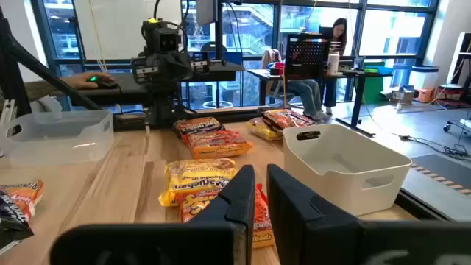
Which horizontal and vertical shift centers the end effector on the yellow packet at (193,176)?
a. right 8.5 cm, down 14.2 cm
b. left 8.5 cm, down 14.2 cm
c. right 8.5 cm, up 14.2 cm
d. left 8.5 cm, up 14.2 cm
b
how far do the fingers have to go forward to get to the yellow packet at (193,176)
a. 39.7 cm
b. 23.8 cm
b
